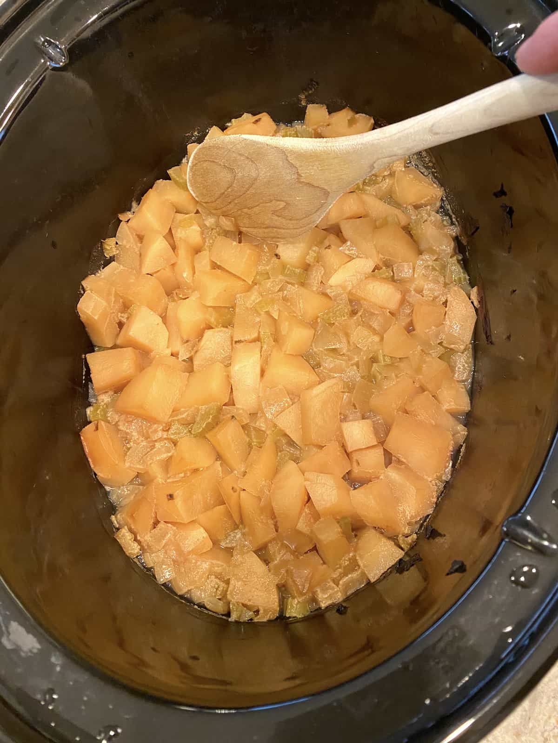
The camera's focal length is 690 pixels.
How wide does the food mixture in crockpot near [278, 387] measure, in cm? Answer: 18.5 centimetres
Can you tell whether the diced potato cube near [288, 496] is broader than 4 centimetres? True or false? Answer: False
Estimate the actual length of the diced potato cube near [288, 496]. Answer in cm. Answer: 3.2 centimetres end to end.
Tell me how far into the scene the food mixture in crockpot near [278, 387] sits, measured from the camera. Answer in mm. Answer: Close to 326 millimetres.
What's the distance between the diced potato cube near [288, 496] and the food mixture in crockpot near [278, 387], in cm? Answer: Close to 5.2 centimetres.
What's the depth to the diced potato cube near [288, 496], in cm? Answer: Its depth is about 30.7 centimetres.
